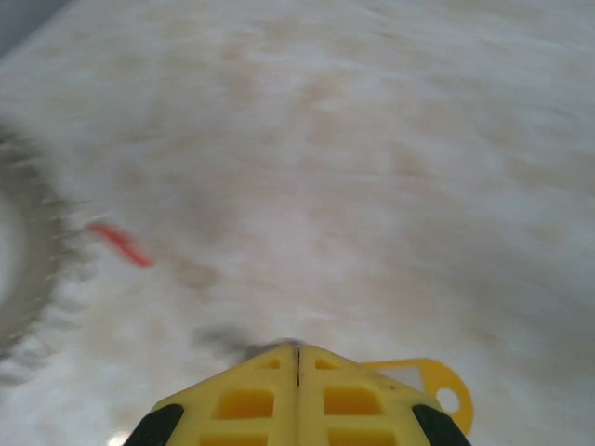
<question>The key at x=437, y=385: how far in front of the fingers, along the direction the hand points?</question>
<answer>0.096 metres</answer>
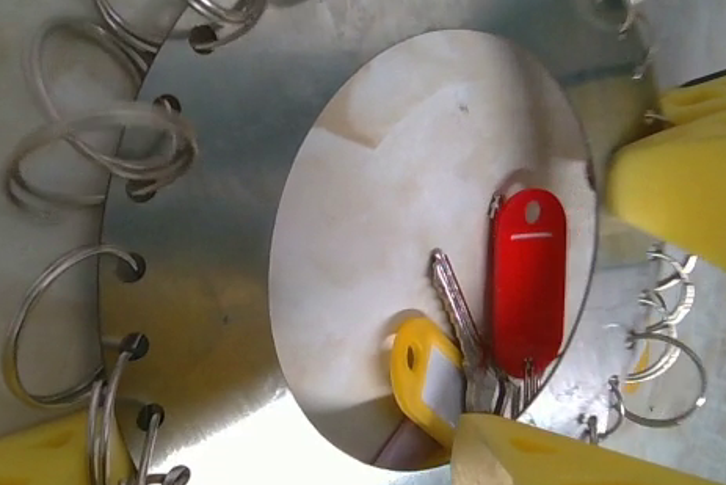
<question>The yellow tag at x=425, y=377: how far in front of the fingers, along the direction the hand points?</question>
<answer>0.040 metres</answer>
